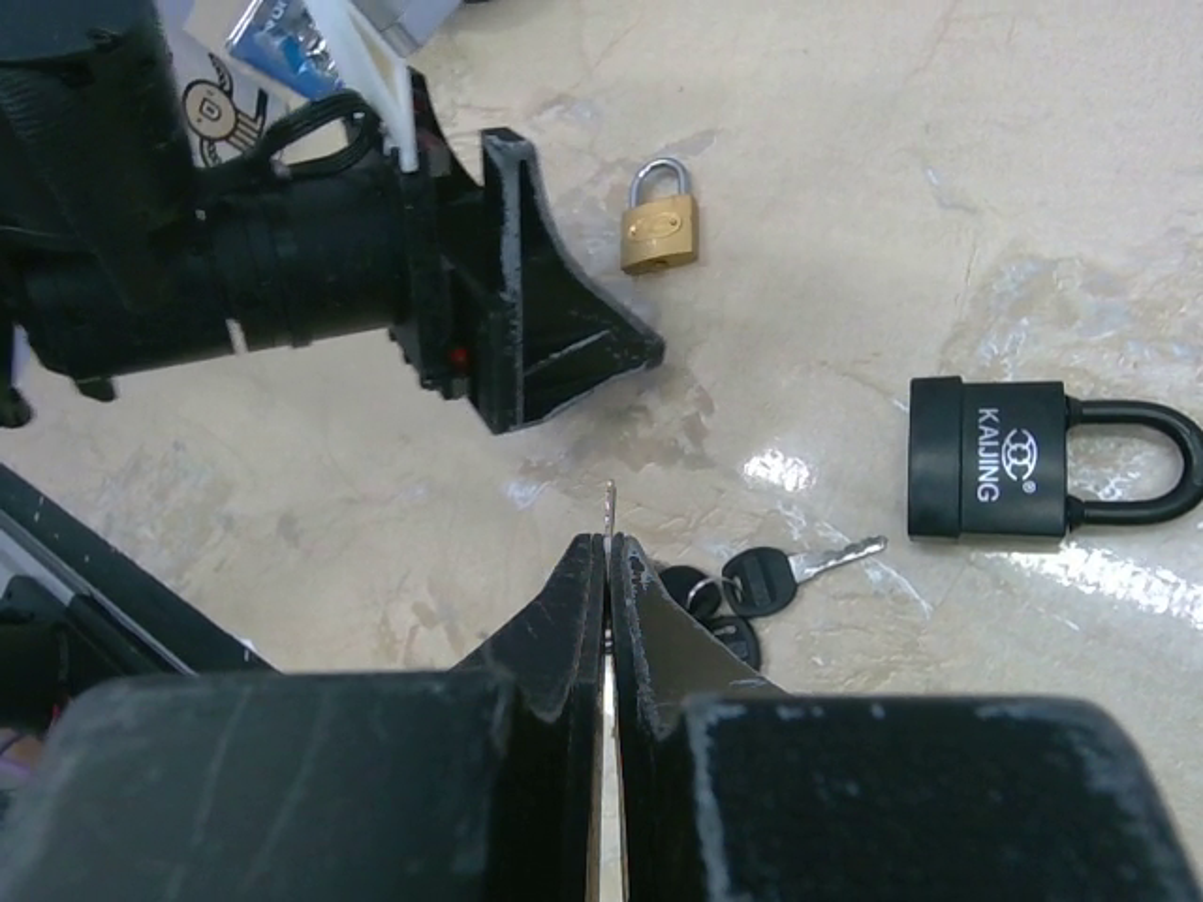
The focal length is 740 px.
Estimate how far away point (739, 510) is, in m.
0.30
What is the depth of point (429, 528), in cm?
37.8
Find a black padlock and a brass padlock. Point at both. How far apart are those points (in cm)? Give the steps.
Black padlock: at (987, 474), depth ≈ 24.0 cm
Brass padlock: at (658, 226), depth ≈ 34.3 cm
Offset across the image ≈ 15.2 cm
Depth offset = 34.3 - 24.0 = 10.3 cm
Distance = √(offset across the image² + depth offset²) = √(15.2² + 10.3²) = 18.4 cm
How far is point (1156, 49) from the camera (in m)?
0.27
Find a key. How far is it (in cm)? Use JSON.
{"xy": [765, 574], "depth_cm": 28.6}
